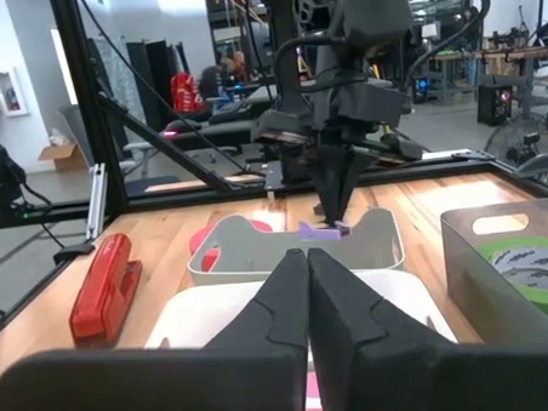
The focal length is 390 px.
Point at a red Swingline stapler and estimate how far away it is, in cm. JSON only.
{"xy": [104, 298], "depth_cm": 40.3}
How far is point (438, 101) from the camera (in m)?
5.82
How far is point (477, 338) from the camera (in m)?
0.34
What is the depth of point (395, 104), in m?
0.36
